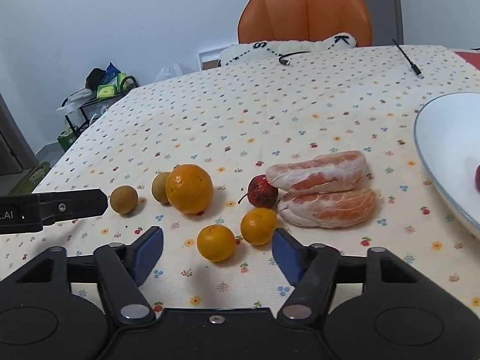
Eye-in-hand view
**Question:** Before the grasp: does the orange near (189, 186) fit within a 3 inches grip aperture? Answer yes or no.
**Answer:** yes

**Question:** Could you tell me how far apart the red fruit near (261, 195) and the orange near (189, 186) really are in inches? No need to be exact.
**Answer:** 2 inches

